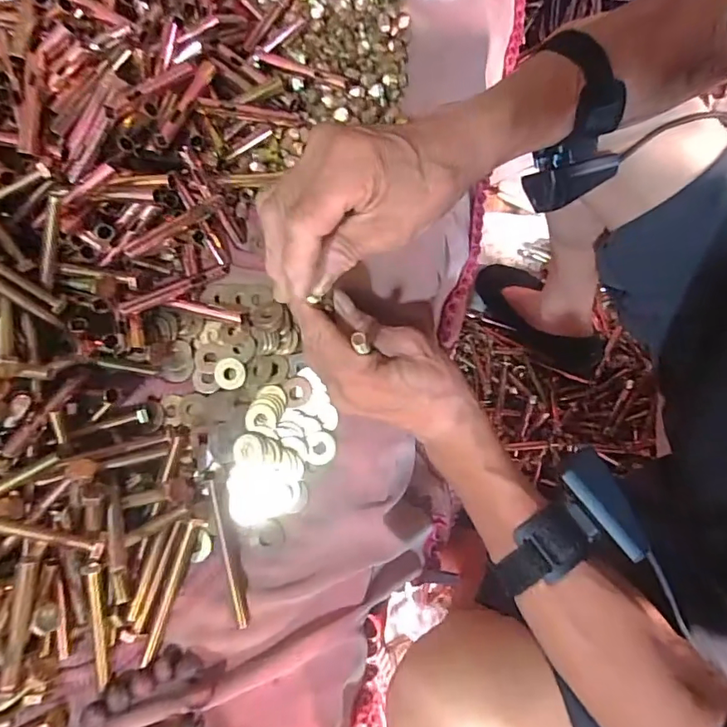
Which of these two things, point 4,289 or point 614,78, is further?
point 4,289

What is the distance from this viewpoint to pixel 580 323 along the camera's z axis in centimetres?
68.1

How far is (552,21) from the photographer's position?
2.159 feet

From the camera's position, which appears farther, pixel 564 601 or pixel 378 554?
pixel 378 554

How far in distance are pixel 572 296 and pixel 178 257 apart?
1.619 ft

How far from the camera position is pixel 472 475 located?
33.4cm

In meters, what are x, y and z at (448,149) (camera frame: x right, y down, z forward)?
(0.049, -0.122, 0.279)

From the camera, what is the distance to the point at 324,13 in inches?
17.59

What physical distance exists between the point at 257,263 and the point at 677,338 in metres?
0.370

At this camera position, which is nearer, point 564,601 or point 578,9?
point 564,601

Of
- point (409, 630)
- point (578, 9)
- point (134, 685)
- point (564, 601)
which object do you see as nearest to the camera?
point (564, 601)

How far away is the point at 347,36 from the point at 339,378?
1.065 feet

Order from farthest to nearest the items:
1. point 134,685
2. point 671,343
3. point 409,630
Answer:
1. point 409,630
2. point 671,343
3. point 134,685

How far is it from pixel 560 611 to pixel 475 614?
0.077 meters

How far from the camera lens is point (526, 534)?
309 mm

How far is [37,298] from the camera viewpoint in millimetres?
382

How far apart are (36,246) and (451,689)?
446mm

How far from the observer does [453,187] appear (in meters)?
0.283

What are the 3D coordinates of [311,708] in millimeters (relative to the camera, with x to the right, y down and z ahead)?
(-35, 236, 360)

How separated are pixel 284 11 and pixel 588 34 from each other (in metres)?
0.288

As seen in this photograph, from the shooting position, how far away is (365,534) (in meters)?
0.377

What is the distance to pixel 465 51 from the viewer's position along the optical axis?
0.465 meters

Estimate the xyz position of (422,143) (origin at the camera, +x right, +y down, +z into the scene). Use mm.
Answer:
(33, -124, 275)
